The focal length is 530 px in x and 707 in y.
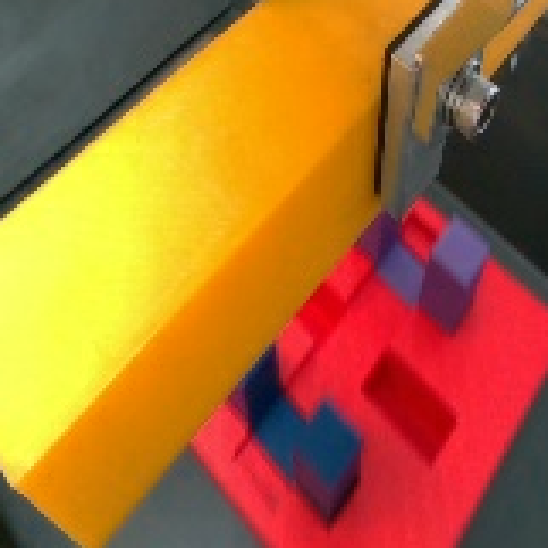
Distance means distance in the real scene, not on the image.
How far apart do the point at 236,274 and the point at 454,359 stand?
0.30m

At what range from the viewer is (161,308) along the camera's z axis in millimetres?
107

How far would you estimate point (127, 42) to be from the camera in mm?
572

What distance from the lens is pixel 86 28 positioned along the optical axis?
553mm

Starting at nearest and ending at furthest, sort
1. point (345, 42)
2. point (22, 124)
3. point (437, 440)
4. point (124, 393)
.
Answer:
point (124, 393) → point (345, 42) → point (437, 440) → point (22, 124)

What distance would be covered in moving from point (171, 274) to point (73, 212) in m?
0.03

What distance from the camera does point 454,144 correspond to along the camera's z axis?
472mm

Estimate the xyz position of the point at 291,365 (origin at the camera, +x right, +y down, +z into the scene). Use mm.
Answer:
(13, 49, 386)

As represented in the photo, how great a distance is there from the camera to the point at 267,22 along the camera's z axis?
0.468ft

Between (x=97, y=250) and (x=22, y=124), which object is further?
(x=22, y=124)

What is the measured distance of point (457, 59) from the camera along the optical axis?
113 mm

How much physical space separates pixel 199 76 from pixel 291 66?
0.077 ft

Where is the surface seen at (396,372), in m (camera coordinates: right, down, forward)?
(0.093, 0.056, 0.399)

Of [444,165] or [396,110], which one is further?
[444,165]

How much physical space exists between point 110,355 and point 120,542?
33.6 centimetres

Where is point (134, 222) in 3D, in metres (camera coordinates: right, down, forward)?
(-0.030, -0.008, 0.116)

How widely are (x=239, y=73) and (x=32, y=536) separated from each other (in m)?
0.37

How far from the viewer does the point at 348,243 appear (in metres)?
0.15

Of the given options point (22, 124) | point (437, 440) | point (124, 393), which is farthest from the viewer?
point (22, 124)

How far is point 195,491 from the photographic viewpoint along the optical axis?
411mm

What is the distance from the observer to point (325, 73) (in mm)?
134

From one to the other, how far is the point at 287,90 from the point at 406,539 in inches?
10.61

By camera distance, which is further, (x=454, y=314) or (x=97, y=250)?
(x=454, y=314)
